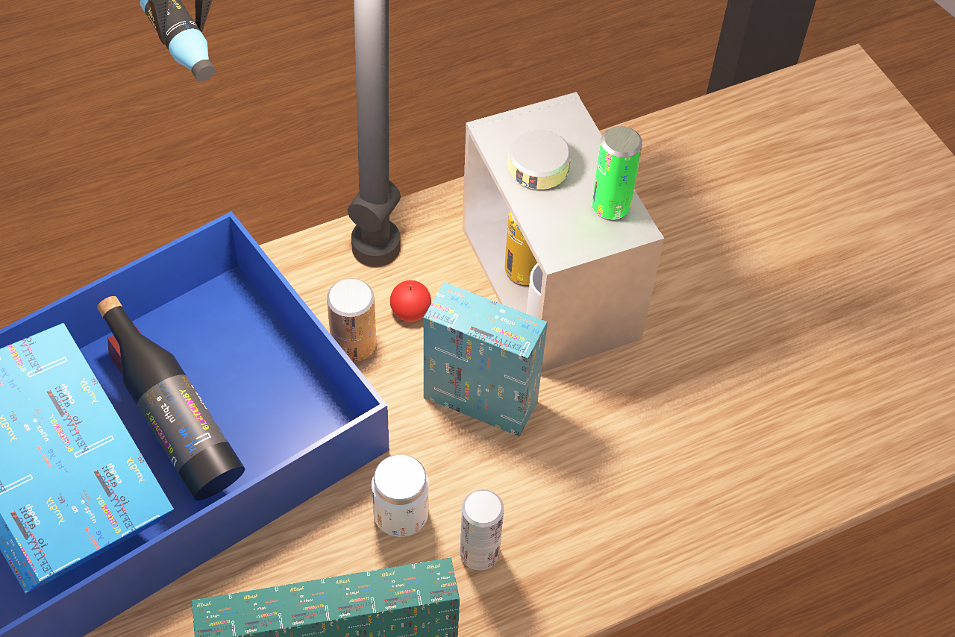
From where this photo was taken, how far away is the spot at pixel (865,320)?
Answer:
214 cm
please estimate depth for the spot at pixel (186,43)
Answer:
196 cm
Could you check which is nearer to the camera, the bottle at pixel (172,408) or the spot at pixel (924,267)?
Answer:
The bottle at pixel (172,408)
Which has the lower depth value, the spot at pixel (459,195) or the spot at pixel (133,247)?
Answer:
The spot at pixel (459,195)
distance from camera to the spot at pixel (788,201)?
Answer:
226 cm
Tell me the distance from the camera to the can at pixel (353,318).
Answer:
197 cm
